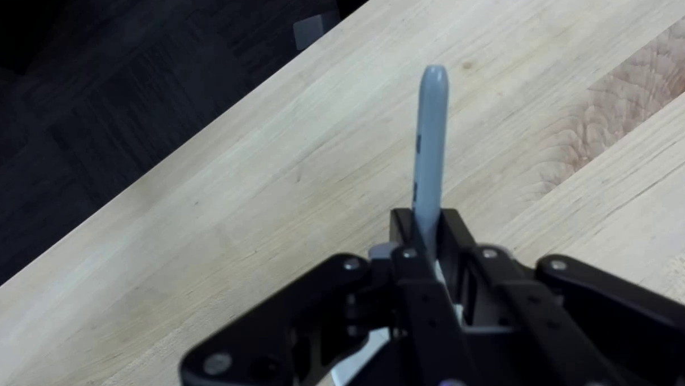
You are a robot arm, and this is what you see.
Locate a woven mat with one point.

not visible

